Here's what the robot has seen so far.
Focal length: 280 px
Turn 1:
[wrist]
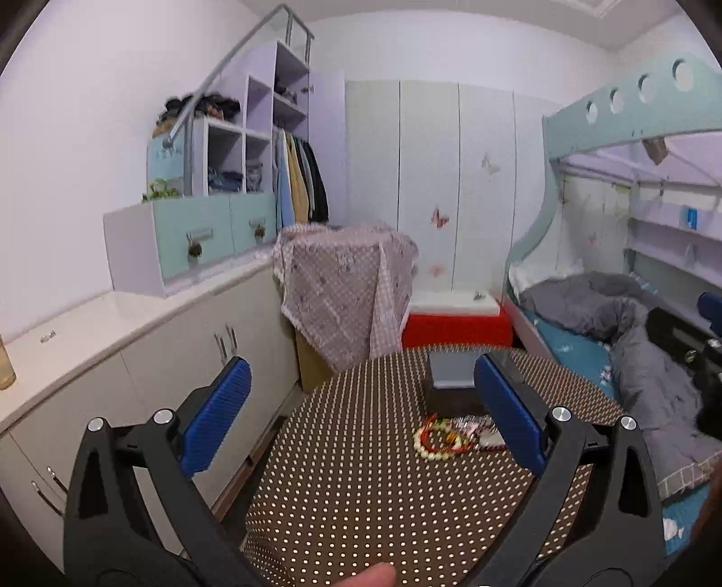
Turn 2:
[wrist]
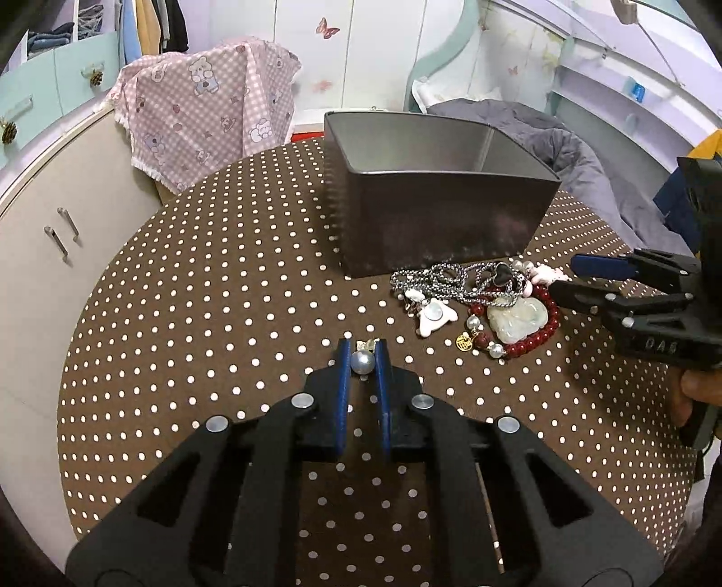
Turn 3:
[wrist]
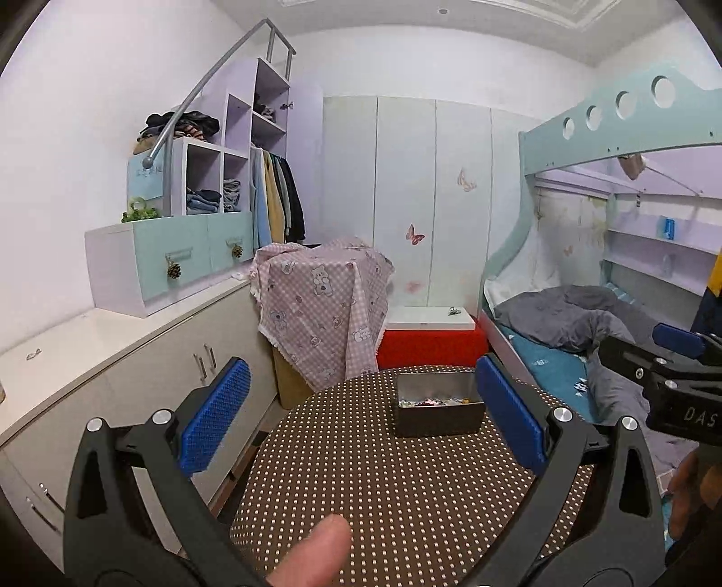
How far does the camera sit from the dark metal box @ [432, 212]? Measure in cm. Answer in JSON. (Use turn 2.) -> {"estimate_cm": 13.7}
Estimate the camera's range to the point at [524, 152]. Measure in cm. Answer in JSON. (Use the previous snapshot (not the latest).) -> {"estimate_cm": 16.9}
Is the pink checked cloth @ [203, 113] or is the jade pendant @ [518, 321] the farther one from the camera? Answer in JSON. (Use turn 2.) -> {"estimate": "pink checked cloth"}
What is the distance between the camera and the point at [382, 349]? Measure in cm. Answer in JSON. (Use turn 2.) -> {"estimate_cm": 10.9}
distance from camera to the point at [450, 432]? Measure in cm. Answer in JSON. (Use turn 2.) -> {"estimate_cm": 6.1}
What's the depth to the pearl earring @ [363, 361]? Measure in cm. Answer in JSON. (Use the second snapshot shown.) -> {"estimate_cm": 12.3}
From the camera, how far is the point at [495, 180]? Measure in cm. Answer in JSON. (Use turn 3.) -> {"estimate_cm": 167.2}
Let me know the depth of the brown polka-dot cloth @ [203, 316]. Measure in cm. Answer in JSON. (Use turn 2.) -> {"estimate_cm": 13.6}
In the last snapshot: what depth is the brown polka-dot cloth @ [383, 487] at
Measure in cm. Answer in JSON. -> {"estimate_cm": 29.4}
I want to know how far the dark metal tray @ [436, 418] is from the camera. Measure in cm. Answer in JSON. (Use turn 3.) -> {"estimate_cm": 37.3}
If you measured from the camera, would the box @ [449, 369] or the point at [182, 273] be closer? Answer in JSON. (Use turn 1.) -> {"estimate": "box @ [449, 369]"}
